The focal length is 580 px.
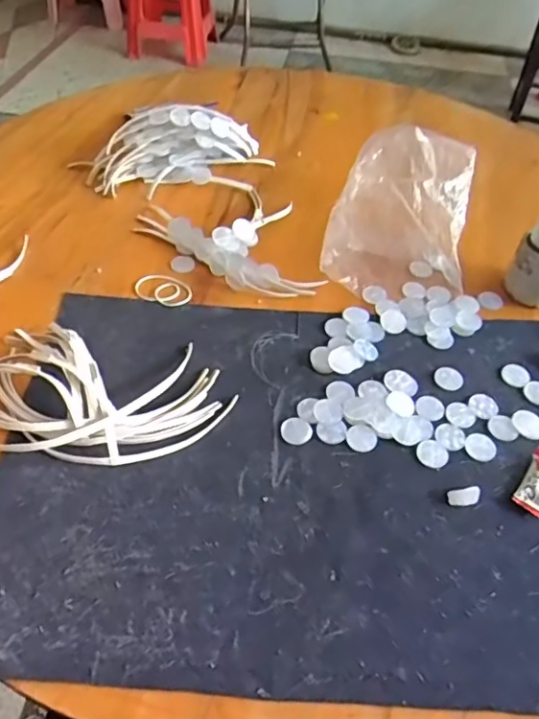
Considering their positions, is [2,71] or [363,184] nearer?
[363,184]

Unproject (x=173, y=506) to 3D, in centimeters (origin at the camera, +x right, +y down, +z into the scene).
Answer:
(-7.3, 11.2, 43.6)

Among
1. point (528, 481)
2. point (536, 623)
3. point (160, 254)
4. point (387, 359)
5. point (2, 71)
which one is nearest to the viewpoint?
point (536, 623)

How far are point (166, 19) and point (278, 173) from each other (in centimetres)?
211.1

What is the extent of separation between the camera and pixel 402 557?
1.370 ft

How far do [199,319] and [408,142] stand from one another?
0.32m

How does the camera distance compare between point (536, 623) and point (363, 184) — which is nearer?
point (536, 623)

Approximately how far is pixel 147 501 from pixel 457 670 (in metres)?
0.24

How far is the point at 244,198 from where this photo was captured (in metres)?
0.70

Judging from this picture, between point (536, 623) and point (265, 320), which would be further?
point (265, 320)

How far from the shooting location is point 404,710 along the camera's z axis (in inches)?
13.91

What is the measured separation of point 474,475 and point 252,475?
0.587 ft

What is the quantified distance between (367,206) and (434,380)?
208 mm

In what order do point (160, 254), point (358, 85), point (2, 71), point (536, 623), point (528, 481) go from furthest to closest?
1. point (2, 71)
2. point (358, 85)
3. point (160, 254)
4. point (528, 481)
5. point (536, 623)

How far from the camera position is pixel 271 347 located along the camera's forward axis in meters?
0.55

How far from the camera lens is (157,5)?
2.48m

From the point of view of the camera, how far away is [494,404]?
515 mm

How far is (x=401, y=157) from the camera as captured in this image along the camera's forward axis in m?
0.66

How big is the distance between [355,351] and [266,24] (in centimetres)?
246.8

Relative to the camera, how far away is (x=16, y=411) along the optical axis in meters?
0.47

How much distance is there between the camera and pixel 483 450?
1.578ft

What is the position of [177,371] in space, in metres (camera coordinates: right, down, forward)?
(-0.082, 0.011, 0.516)

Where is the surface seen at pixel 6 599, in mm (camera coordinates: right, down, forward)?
(-176, 161, 384)
